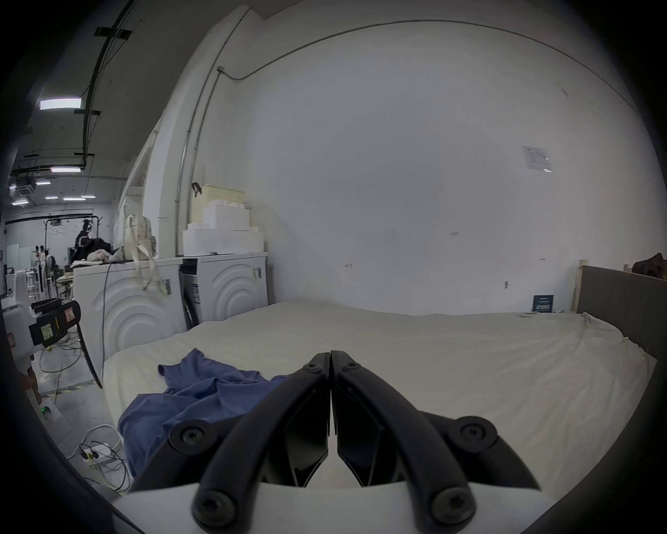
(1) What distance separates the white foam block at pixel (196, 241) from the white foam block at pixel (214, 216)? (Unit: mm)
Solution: 205
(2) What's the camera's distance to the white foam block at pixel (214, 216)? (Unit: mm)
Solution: 1017
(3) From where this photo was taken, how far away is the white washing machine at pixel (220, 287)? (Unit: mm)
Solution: 1012
